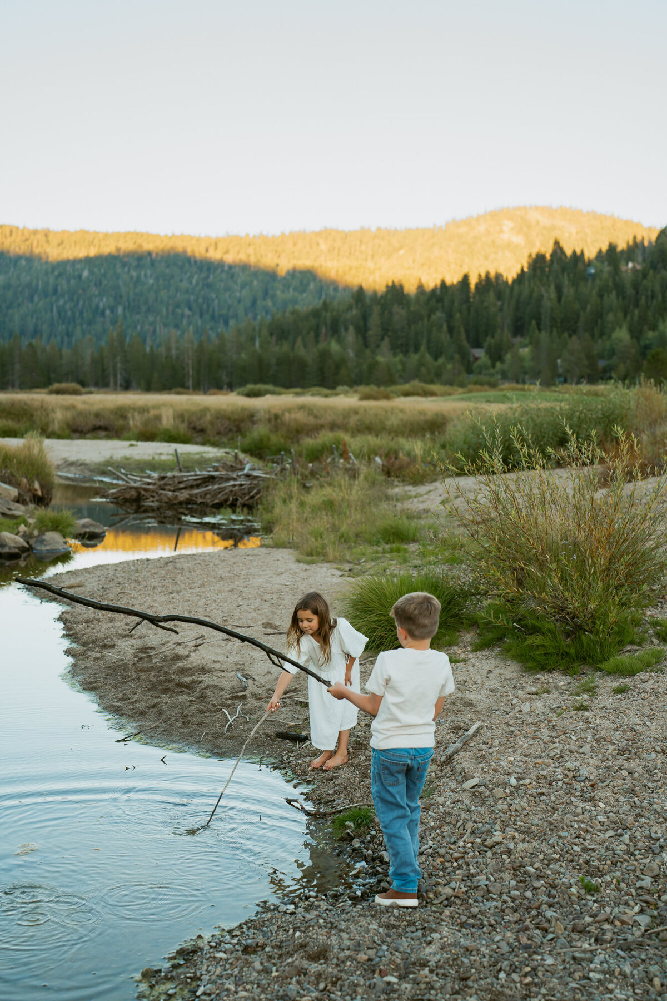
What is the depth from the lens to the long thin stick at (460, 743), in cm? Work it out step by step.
Edge pixels: (479, 721), (440, 763)
Physical span parallel to the image plane ≈ 37.1 cm
Span in the image = √((479 − 440)² + (763 − 721)²) = 57 px
Focal length ≈ 790 px
Distance from the camera = focal length × physical span / span in the image = 790 × 37.1 / 57 = 514.2 cm
